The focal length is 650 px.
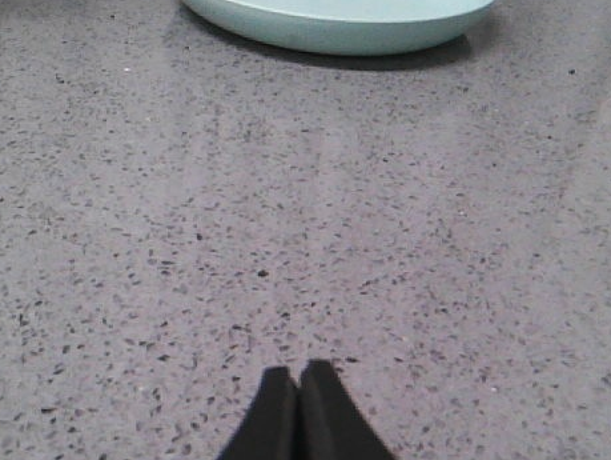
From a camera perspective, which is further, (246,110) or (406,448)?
(246,110)

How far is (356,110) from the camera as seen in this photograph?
30.3 centimetres

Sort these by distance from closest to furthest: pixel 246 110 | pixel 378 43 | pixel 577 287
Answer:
pixel 577 287 → pixel 246 110 → pixel 378 43

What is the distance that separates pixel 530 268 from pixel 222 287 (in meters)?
0.103

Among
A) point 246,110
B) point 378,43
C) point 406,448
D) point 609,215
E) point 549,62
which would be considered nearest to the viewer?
point 406,448

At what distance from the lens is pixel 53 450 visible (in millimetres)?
151

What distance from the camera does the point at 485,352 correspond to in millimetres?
188

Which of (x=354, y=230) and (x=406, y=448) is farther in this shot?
(x=354, y=230)

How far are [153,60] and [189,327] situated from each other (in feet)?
0.609

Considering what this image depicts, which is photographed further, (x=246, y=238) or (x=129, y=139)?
(x=129, y=139)

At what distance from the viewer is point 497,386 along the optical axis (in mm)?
178

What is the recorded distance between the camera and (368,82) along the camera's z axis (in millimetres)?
329

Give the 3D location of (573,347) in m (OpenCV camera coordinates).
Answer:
(0.079, 0.034, 0.193)

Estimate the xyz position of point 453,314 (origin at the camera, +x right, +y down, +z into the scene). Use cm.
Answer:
(4.5, 2.6, 19.9)

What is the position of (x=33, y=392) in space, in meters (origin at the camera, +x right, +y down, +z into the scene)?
(-0.068, 0.041, 0.163)

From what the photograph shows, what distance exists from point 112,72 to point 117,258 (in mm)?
138

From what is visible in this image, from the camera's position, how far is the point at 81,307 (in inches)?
7.41

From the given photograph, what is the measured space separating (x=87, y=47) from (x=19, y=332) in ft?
0.648

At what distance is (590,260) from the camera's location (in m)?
0.227

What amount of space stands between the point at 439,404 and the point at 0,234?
14.6 centimetres

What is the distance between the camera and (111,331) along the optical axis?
18.2cm

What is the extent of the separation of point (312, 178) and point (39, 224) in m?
0.100

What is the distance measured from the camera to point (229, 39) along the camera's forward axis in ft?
1.173
